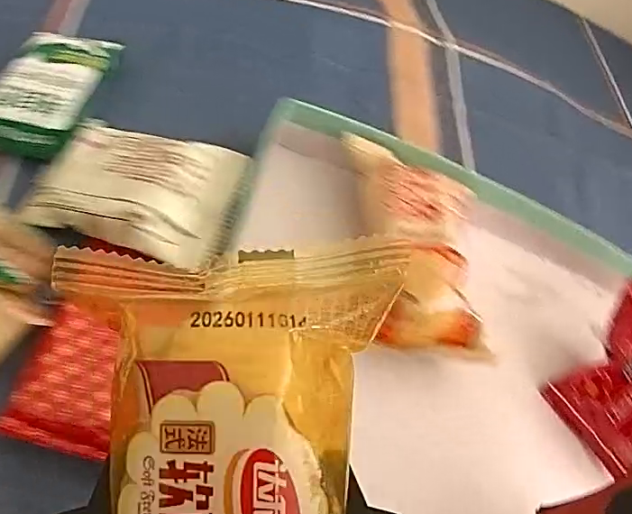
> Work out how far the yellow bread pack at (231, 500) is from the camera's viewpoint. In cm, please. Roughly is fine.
From the lens, the yellow bread pack at (231, 500) is about 8 centimetres away.
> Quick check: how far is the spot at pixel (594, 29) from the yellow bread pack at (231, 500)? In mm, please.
Taking depth into account, the spot at pixel (594, 29) and the yellow bread pack at (231, 500) are 588 millimetres apart.
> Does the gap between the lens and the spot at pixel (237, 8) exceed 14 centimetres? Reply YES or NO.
YES
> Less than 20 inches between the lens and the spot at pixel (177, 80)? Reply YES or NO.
YES
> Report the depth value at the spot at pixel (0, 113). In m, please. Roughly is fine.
In camera coordinates, the spot at pixel (0, 113) has a depth of 0.20 metres.
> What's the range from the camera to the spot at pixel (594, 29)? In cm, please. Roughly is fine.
In this image, the depth of the spot at pixel (594, 29) is roughly 49 centimetres.
